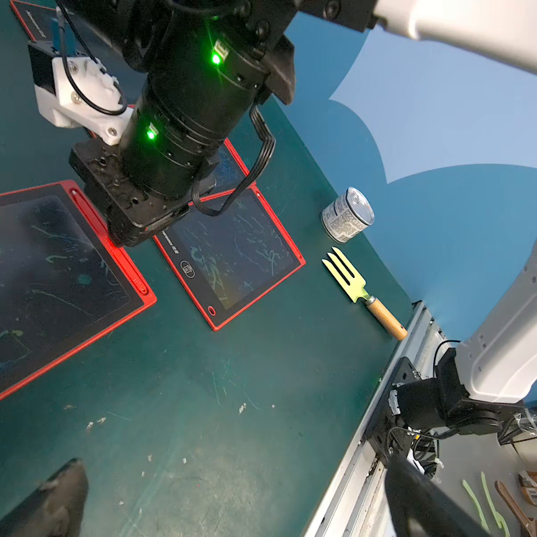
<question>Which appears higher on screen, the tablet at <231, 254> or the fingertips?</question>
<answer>The tablet at <231, 254></answer>
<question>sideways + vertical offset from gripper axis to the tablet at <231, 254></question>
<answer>Left by 7 millimeters / down by 50 millimeters</answer>
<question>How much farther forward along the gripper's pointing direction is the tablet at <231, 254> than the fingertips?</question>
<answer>Roughly 296 millimeters</answer>
